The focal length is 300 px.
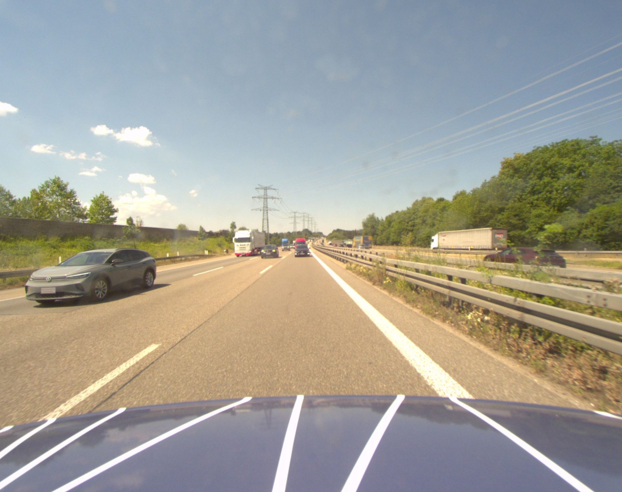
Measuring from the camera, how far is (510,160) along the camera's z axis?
5736 cm

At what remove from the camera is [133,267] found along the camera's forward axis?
1054cm

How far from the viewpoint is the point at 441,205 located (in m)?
77.1

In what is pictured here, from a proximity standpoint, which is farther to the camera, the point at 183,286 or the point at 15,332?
the point at 183,286

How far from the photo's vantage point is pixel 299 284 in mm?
12310

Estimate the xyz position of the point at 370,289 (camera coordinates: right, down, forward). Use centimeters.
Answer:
(208, 154, 1063)

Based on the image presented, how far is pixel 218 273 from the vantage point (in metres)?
18.0

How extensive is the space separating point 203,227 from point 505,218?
60.5 meters

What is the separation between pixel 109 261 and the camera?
31.5ft

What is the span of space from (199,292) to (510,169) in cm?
6753

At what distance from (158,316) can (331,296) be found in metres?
4.94

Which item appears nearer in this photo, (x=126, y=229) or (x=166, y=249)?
(x=126, y=229)

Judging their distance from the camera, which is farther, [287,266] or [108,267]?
[287,266]

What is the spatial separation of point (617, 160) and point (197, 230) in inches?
3064

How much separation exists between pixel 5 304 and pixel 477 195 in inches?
2612

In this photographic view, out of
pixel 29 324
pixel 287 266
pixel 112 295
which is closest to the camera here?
pixel 29 324

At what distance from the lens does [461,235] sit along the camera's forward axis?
173ft

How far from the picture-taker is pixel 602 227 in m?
39.2

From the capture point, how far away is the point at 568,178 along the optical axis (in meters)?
46.7

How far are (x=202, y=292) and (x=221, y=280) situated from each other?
11.1 ft

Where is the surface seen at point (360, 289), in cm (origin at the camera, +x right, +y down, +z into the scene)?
(171, 156, 1060)

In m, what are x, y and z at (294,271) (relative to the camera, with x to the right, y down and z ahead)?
(-1.08, 1.54, 17.98)

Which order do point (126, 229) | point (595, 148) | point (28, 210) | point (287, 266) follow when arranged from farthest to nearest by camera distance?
point (595, 148) > point (126, 229) > point (28, 210) > point (287, 266)
